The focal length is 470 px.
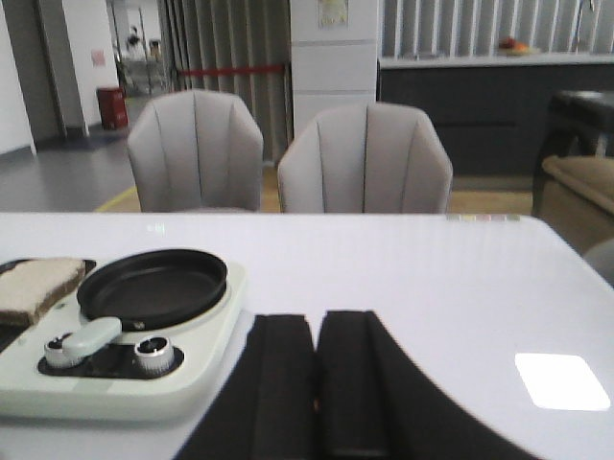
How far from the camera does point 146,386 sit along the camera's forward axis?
1.318 feet

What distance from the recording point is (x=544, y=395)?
464 millimetres

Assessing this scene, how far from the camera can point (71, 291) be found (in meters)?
0.557

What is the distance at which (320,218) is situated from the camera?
930mm

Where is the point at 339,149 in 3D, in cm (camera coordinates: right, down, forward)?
(10.1, -20.3, 137.2)

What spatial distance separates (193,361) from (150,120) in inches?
57.97

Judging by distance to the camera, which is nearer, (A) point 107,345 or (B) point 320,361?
(B) point 320,361

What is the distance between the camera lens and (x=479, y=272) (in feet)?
2.313

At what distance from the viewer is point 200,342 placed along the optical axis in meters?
0.457

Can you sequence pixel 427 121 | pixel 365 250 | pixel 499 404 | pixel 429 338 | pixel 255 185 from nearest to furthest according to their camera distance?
pixel 499 404, pixel 429 338, pixel 365 250, pixel 427 121, pixel 255 185

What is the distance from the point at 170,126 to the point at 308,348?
1.799 meters

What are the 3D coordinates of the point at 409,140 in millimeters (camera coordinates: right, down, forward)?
(292, -219, 1316)

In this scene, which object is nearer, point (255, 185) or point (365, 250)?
point (365, 250)

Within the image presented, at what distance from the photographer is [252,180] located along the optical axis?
5.835 feet

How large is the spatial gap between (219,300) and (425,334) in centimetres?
24.6

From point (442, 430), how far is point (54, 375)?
0.438 m

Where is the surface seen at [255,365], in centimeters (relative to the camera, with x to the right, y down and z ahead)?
(-0.9, 2.8, 9.2)

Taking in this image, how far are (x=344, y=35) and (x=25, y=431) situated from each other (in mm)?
3040

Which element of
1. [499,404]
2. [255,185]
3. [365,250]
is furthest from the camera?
[255,185]

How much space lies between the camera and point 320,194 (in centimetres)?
137.7

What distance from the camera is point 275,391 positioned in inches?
3.30

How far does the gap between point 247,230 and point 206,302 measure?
0.384 m

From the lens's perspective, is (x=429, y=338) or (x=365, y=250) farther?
(x=365, y=250)
